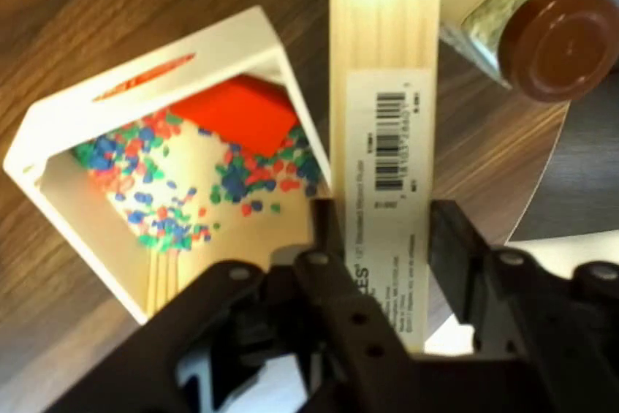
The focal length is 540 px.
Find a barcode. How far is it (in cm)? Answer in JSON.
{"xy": [388, 162], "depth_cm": 16.3}
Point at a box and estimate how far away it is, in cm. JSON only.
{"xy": [154, 87], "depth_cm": 23.5}
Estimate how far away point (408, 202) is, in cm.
16.6
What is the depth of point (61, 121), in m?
0.24
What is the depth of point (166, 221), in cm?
32.3
